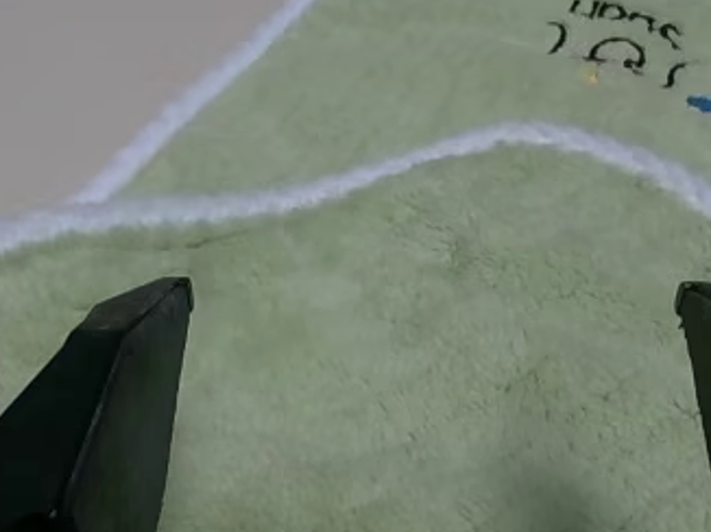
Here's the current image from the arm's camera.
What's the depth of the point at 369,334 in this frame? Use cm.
It's roughly 19.2 centimetres from the lens.
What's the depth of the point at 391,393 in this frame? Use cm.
Somewhere near 18.6 centimetres.
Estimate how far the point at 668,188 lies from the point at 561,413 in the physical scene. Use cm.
Somewhere around 8.1 centimetres.
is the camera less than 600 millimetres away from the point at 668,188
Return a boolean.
True
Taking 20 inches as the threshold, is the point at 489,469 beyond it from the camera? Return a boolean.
False
